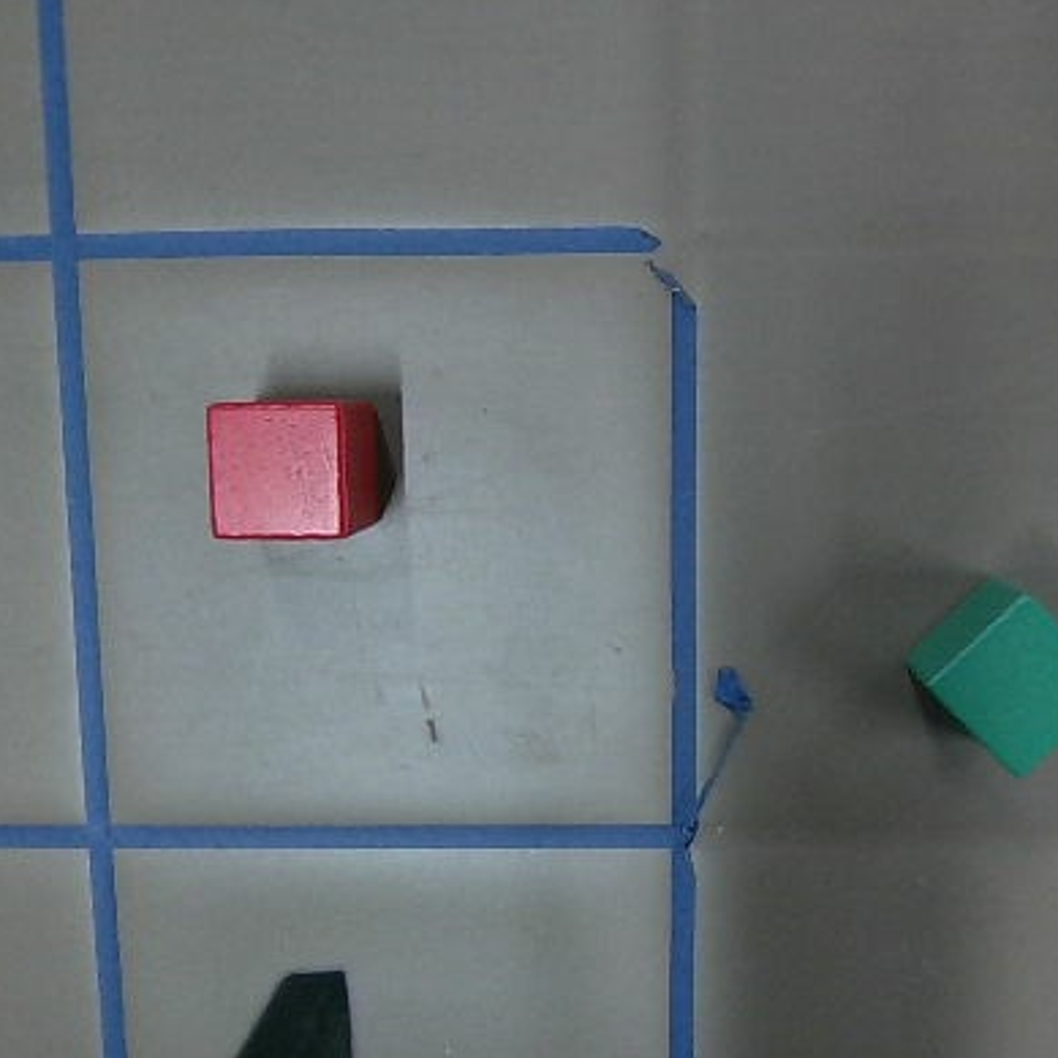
I'm curious how wide the red block is. Tell me briefly. I'd put it at 4.7 centimeters.
How long is the red block in actual size? Tell me briefly. I'd put the red block at 6.6 centimeters.
So how far away from us is the red block in this picture? Tell me briefly. Maybe 44.5 centimeters.
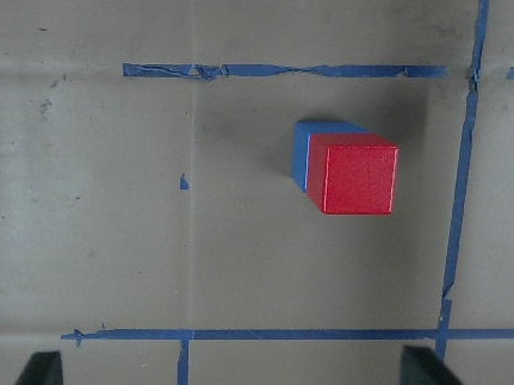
So how far away from us is the red block at pixel x=353, y=167 in this picture? Tell me briefly. Maybe 37.1 centimeters.
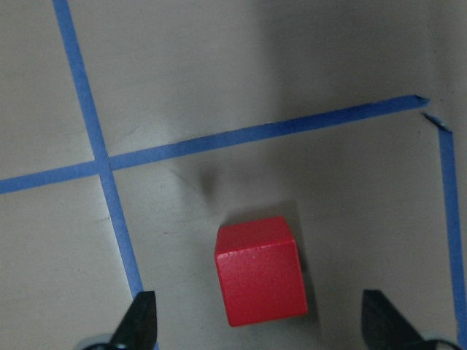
So how far away from us is the red block in this picture? Tell me briefly. Maybe 19.6 centimeters.
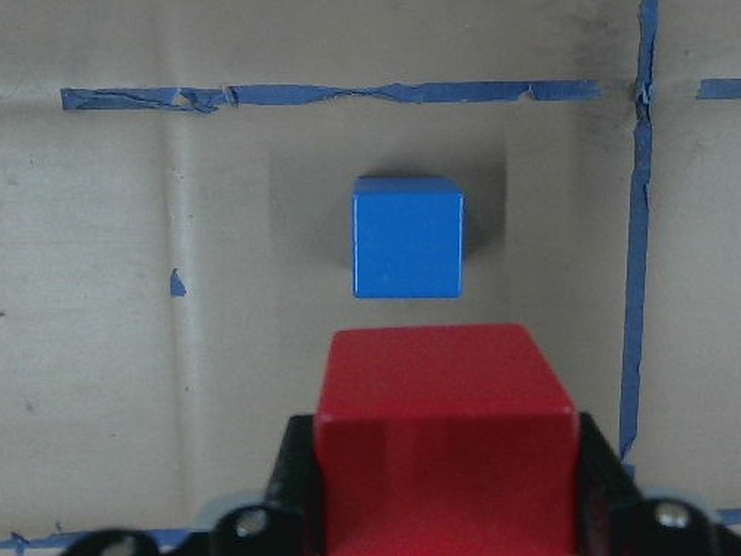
So how far away from us is the red block at pixel x=449, y=424 in this picture? Tell me briefly. Maybe 12.9 centimeters.
